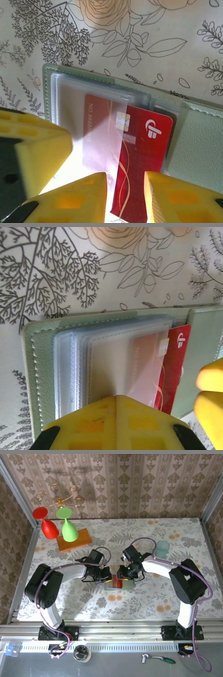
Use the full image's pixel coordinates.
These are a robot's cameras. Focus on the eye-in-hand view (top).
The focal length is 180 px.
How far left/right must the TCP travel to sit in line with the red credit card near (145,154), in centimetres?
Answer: Roughly 1.2 cm right for the red credit card near (145,154).
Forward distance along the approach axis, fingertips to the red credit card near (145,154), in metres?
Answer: Approx. 0.017 m.
